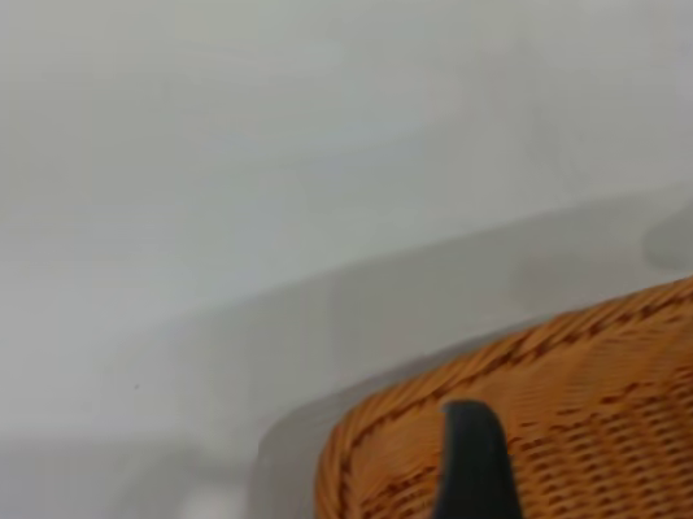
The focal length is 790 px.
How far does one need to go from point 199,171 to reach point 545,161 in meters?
0.189

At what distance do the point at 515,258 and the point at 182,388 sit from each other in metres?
0.183

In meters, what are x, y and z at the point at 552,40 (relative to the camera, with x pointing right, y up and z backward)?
(0.118, 0.126, -0.463)

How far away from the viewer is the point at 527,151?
438 mm

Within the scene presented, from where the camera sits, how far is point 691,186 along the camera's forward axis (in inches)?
18.17

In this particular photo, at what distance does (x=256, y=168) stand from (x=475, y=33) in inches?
6.08

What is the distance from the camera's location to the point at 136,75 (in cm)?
38.8

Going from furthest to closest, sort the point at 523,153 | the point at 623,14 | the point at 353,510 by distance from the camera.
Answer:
the point at 623,14 > the point at 523,153 > the point at 353,510

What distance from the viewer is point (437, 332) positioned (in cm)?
39.2

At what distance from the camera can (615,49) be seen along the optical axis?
0.474 meters

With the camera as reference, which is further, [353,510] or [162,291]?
[162,291]

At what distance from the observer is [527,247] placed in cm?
42.1

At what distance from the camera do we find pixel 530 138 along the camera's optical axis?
1.446 ft

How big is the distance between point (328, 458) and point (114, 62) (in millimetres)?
226

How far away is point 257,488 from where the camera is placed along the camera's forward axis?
0.348 meters

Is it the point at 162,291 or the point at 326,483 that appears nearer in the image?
the point at 326,483

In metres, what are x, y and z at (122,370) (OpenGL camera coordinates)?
(-0.097, -0.049, -0.347)

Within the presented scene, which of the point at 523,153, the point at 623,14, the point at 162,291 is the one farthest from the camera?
the point at 623,14

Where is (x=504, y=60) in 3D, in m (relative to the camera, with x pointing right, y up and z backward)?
(0.089, 0.112, -0.451)

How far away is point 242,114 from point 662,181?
241 millimetres

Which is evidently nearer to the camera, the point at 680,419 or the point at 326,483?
the point at 326,483

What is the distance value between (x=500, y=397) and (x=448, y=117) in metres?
0.171

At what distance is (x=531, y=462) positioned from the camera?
1.220 ft
